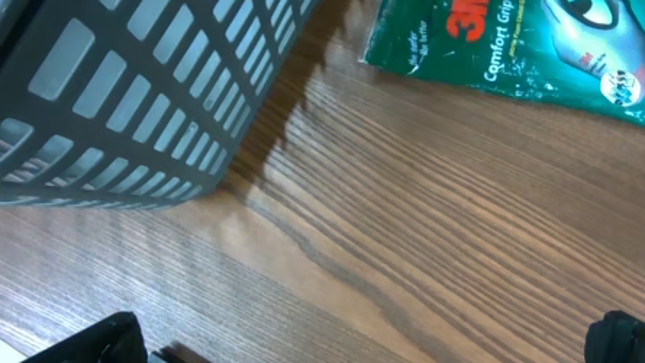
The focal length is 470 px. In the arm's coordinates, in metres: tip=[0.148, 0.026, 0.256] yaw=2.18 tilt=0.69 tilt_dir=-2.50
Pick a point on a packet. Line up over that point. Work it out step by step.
Packet: at (519, 25)
Going straight down, the gripper lands at: (381, 300)
Error right in the image ≈ 0.112 m
Error up in the image ≈ 0.220 m
Image right, in the arm's axes = (cos(yaw), sin(yaw)) = (cos(2.18), sin(2.18)) = (-0.572, 0.820)
Image up, in the arm's axes = (-sin(yaw), cos(yaw)) = (-0.820, -0.572)
Move = error right × image right + error up × image up = 0.112 × (-0.572, 0.820) + 0.220 × (-0.820, -0.572) = (-0.244, -0.034) m
Goal = tip + move = (0.148, 0.026) + (-0.244, -0.034) = (-0.096, -0.008) m
Length of the move = √((-0.244)² + (-0.034)²) = 0.246 m
Lined up to begin with (within 0.02 m)? 0.246 ≥ 0.02, so no
